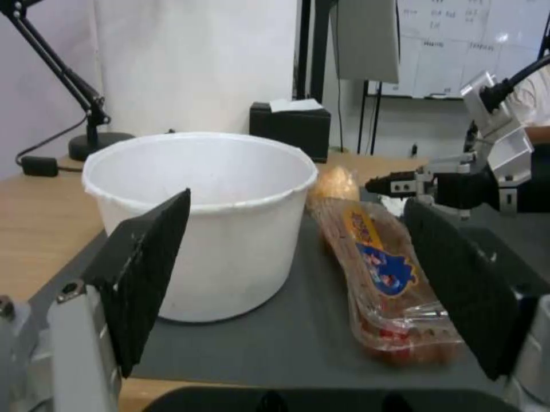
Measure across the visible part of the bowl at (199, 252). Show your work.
Physical size ≈ 21.6 cm
Endpoints: (199, 132), (199, 322)
Apparent size = 322 - 132 = 190 px
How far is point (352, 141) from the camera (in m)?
2.992
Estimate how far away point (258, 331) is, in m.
0.262
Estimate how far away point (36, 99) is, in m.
0.768
